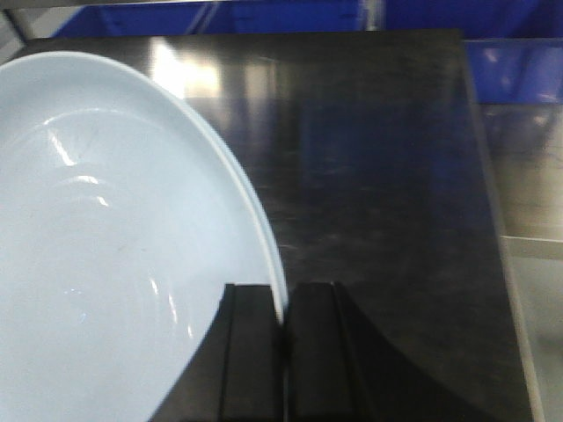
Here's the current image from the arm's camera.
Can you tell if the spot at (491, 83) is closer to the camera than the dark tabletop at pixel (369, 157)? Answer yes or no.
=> no
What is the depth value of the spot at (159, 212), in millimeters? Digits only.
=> 152
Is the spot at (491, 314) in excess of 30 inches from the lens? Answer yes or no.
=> no
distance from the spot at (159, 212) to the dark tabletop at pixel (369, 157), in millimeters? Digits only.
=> 320
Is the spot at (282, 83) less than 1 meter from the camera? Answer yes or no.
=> yes
